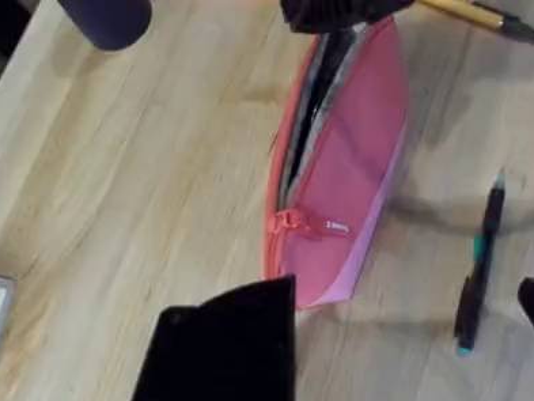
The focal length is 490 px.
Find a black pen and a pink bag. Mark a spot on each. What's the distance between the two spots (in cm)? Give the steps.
Black pen: pixel (470, 305), depth ≈ 37.1 cm
Pink bag: pixel (344, 120), depth ≈ 35.1 cm
Offset across the image ≈ 16.5 cm
Depth offset = 37.1 − 35.1 = 2.0 cm
Straight-line distance = √(offset across the image² + depth offset²) = √(16.5² + 2.0²) = 16.6 cm
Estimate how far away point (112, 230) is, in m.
0.46
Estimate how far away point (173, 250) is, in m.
0.44
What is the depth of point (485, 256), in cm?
38.0
